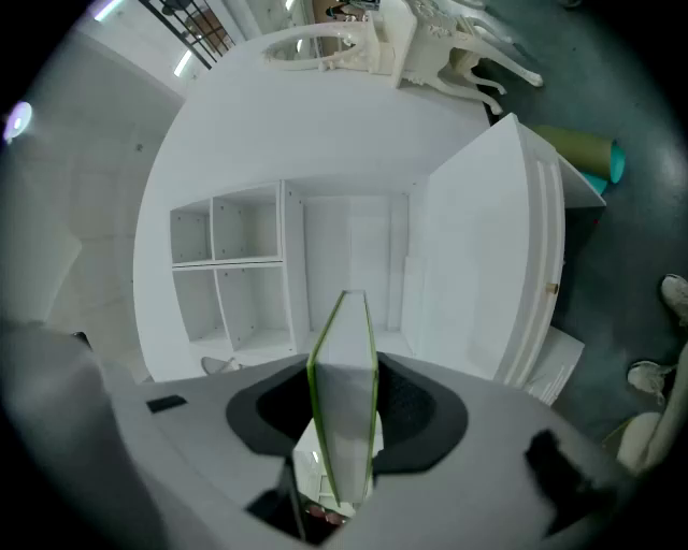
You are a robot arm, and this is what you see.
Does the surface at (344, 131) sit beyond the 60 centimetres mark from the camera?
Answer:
No
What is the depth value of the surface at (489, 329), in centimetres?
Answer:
It's 25.8 centimetres away.
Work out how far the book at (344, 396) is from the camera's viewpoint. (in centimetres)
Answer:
Estimated at 6.1 centimetres.
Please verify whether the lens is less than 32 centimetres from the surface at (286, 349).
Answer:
No
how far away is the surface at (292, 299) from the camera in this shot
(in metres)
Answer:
About 0.613 metres.
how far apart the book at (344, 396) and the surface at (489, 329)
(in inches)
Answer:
roughly 14.2 inches
